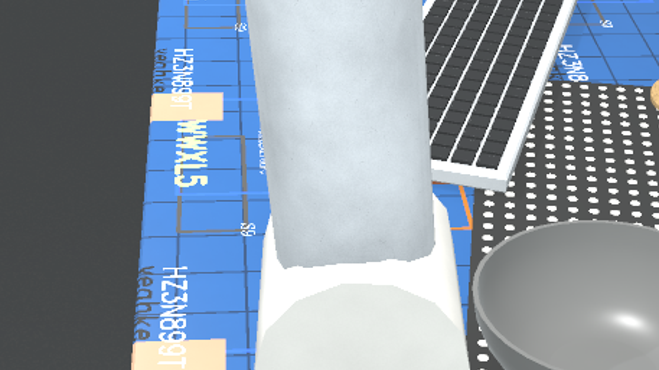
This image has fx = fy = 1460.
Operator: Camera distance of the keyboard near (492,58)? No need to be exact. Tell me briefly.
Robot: Along the camera's viewing axis, the keyboard near (492,58) is 122 centimeters out.
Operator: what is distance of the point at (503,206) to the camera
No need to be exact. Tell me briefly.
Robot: In camera coordinates, the point at (503,206) has a depth of 105 centimeters.
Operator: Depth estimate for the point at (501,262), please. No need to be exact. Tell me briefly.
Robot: From where the picture was taken, the point at (501,262) is about 90 centimeters away.
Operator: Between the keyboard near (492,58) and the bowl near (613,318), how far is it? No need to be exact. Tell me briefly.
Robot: Taking depth into account, the bowl near (613,318) and the keyboard near (492,58) are 36 centimeters apart.
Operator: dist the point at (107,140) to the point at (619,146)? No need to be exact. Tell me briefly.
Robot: As the crow flies, the point at (107,140) to the point at (619,146) is 156 centimeters.
